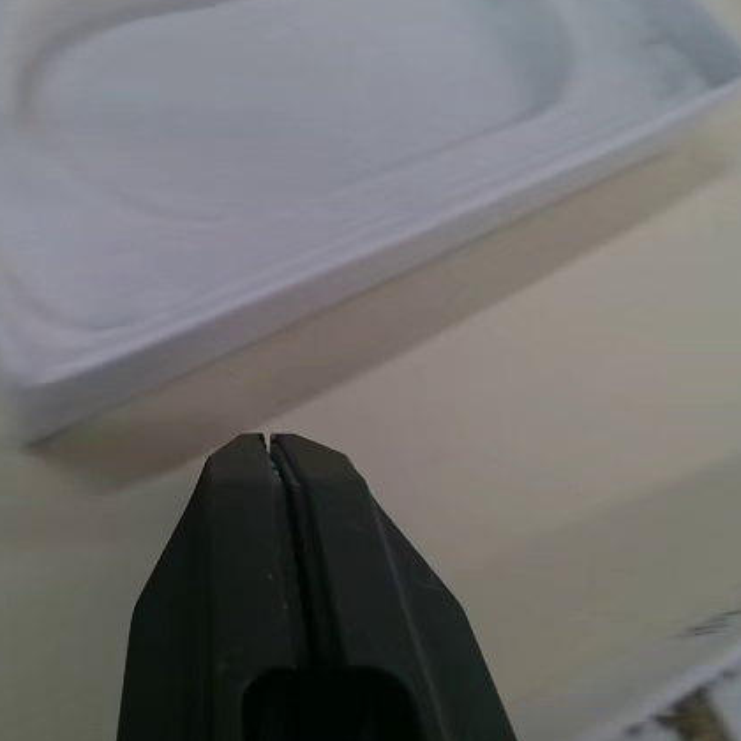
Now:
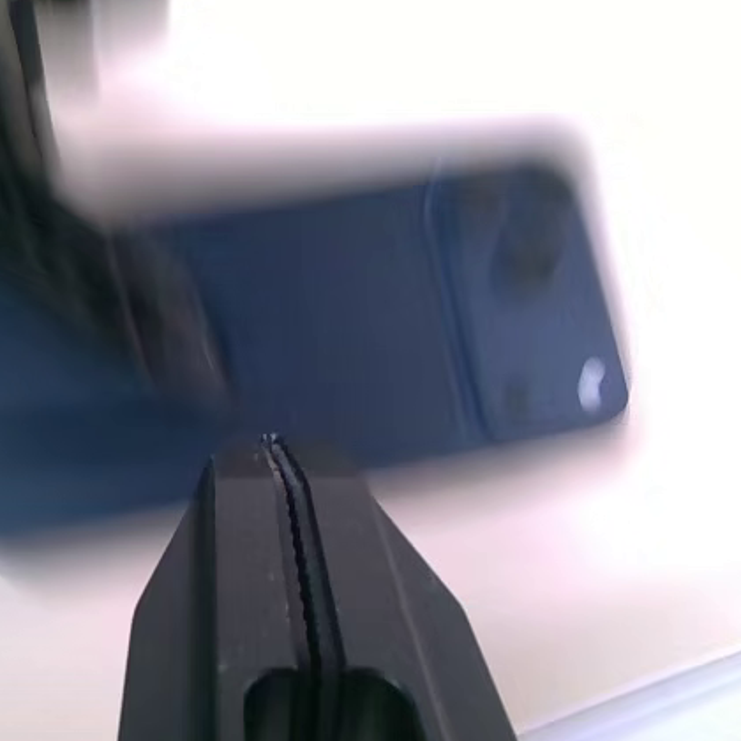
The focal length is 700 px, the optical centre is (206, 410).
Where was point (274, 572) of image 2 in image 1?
on the gripper
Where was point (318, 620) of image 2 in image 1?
on the gripper
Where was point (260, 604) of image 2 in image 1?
on the gripper
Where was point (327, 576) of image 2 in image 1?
on the gripper
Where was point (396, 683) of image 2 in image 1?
on the gripper
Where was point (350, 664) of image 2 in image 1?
on the gripper
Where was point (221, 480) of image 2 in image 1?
on the gripper
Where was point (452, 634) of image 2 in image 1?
on the gripper
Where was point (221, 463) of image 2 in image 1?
on the gripper
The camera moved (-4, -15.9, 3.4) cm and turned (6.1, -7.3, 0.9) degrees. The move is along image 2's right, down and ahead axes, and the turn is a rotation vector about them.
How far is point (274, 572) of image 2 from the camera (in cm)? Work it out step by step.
In image 1: it moves with the camera, so can't triangulate
Depth by eye ≈ 6.6 cm
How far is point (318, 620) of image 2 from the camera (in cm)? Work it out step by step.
In image 1: it moves with the camera, so can't triangulate
Depth by eye ≈ 6.2 cm
